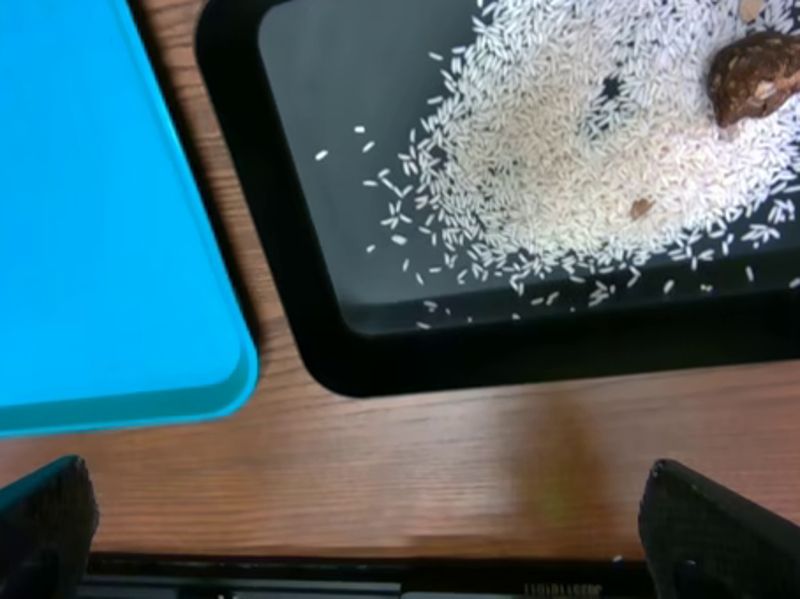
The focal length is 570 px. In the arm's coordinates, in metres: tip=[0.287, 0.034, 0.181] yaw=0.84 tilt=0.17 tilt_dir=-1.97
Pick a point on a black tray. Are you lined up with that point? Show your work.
Black tray: pixel (318, 69)
Spot straight below the gripper: (435, 167)
Offset right in the image: about -0.052 m
Offset up in the image: about 0.040 m
Image right, in the arm's axes = (cos(yaw), sin(yaw)) = (cos(0.84), sin(0.84)) = (0.667, 0.745)
Image up, in the arm's axes = (-sin(yaw), cos(yaw)) = (-0.745, 0.667)
Move = offset right * image right + offset up * image up = -0.052 * (0.667, 0.745) + 0.040 * (-0.745, 0.667) = (-0.064, -0.012) m
New position = tip + move = (0.287, 0.034) + (-0.064, -0.012) = (0.223, 0.022) m
Length of the move = sqrt((-0.064)^2 + (-0.012)^2) = 0.065 m
Lined up (within 0.02 m)? 0.065 >= 0.02, so no
